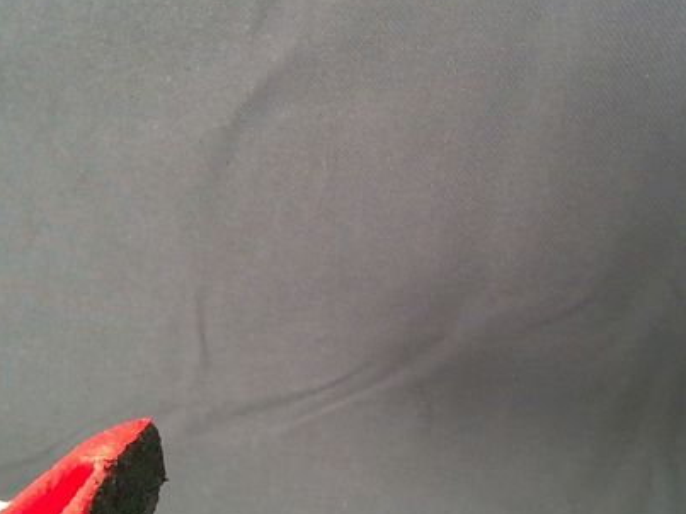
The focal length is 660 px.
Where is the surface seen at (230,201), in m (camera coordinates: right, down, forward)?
(-0.033, -0.016, 0.202)

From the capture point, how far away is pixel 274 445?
22.6cm

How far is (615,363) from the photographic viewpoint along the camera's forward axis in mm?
198

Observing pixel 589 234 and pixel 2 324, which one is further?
pixel 2 324

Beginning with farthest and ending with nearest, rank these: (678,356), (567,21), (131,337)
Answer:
1. (131,337)
2. (678,356)
3. (567,21)

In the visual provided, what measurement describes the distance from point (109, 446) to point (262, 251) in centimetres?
12.1

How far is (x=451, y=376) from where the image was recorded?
0.684 ft

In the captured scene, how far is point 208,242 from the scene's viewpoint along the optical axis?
8.14 inches

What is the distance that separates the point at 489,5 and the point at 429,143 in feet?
0.130

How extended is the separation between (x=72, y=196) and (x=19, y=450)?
0.326 ft

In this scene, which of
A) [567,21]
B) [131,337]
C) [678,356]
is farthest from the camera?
[131,337]

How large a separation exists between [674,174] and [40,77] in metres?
0.184

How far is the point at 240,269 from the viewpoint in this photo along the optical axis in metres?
0.208

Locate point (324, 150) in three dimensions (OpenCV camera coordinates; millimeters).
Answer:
(-5, -30, 193)

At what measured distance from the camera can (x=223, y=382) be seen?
0.221m

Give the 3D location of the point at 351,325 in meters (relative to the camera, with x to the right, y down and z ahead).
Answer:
(0.003, 0.022, 0.208)

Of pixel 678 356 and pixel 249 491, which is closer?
pixel 678 356

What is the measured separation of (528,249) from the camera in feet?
0.630

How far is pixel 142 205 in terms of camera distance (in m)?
0.206

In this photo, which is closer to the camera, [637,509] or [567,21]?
[567,21]

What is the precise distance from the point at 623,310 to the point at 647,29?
8.0cm

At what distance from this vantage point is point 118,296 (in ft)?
0.713

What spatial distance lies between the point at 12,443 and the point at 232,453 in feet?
0.263
